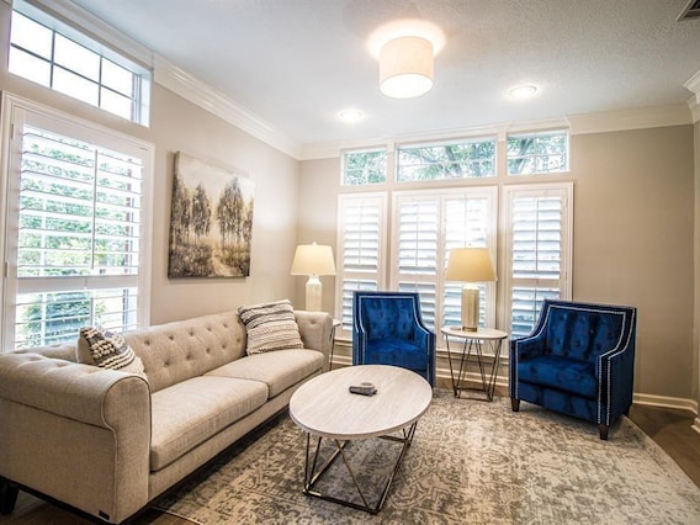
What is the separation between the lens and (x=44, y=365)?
1.67 m

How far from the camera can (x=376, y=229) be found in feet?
14.7

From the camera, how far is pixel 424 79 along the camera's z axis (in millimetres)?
2397

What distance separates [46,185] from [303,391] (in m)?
1.90

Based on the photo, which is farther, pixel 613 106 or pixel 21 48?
pixel 613 106

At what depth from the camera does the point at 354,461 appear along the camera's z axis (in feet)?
7.71

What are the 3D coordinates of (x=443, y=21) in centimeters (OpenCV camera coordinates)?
(57, -147, 231)

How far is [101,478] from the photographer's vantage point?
153 centimetres

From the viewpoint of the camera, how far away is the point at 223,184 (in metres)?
3.44

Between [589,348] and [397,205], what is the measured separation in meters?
2.35

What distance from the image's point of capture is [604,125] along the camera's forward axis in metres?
3.72

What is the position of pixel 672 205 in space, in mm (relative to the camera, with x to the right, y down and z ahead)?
(2967, -528, 3527)

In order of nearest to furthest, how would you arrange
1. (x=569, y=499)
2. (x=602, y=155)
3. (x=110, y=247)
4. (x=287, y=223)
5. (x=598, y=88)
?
(x=569, y=499) → (x=110, y=247) → (x=598, y=88) → (x=602, y=155) → (x=287, y=223)

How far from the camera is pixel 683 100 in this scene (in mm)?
3383

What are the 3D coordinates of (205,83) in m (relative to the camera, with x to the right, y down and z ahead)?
(-1.23, -1.52, 3.16)

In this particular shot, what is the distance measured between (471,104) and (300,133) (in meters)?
1.94

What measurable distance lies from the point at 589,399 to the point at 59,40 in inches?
171

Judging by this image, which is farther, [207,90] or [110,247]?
[207,90]

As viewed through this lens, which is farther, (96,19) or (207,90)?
(207,90)

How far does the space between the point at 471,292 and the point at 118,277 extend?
3.00 metres

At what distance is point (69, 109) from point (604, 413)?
4102 millimetres

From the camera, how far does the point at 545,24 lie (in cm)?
234

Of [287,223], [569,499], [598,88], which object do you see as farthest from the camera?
[287,223]
